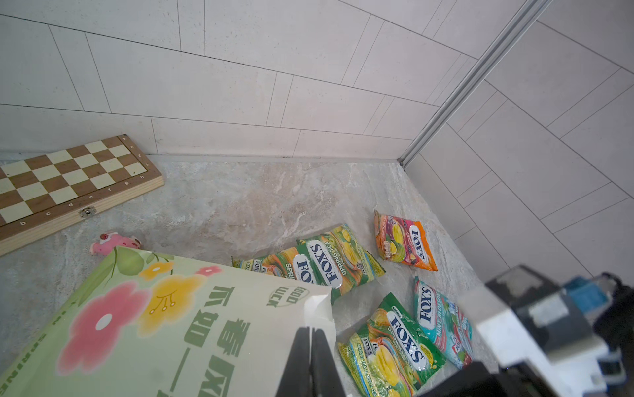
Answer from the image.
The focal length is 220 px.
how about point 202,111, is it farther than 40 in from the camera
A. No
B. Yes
A.
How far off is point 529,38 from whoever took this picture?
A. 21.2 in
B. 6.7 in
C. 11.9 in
A.
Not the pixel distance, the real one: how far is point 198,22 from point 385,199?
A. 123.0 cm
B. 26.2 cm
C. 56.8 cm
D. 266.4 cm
C.
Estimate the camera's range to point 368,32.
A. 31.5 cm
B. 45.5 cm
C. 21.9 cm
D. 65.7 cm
B.
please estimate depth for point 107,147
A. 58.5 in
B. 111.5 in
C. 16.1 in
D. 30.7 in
C.
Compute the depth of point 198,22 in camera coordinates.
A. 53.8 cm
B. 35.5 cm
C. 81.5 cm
B.
